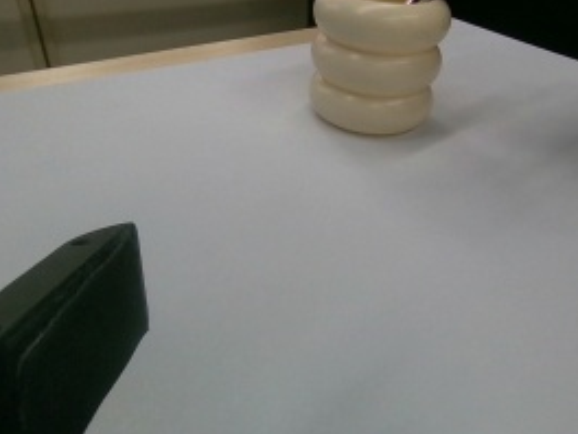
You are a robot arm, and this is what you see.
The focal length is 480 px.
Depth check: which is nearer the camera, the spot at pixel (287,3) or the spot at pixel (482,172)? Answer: the spot at pixel (482,172)
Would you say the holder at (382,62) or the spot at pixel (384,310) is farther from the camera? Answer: the holder at (382,62)
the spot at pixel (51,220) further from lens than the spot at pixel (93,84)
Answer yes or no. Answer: no
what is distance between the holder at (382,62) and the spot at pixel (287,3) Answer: 1.609 m
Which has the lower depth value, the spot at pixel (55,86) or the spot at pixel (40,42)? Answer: the spot at pixel (55,86)
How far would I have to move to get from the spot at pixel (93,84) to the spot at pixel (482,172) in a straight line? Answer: 0.331 m
